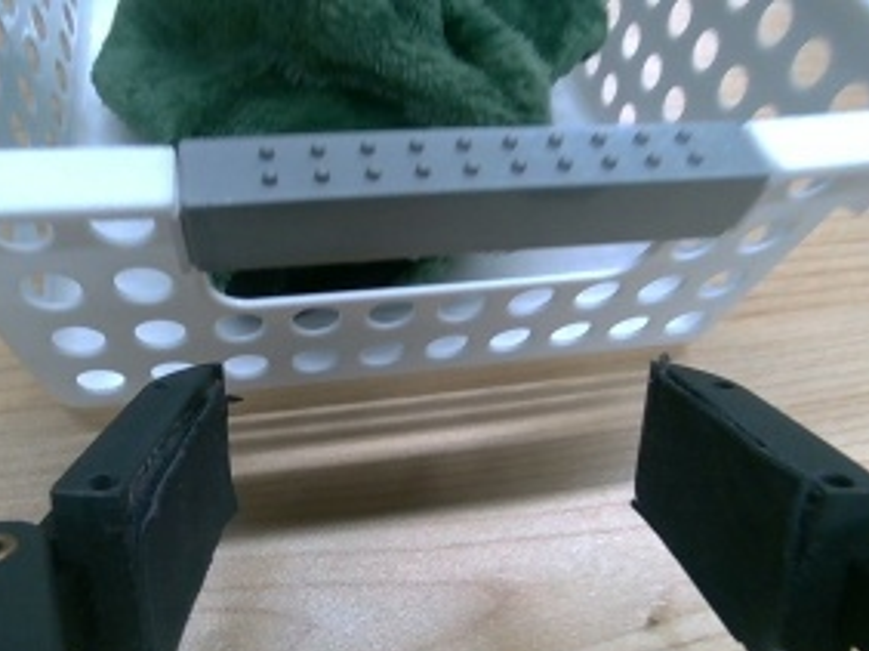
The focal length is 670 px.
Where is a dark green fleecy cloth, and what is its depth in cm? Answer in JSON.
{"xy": [214, 69], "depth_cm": 14.8}
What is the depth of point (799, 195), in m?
0.111
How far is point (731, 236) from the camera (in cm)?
12.1
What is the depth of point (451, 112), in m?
0.132
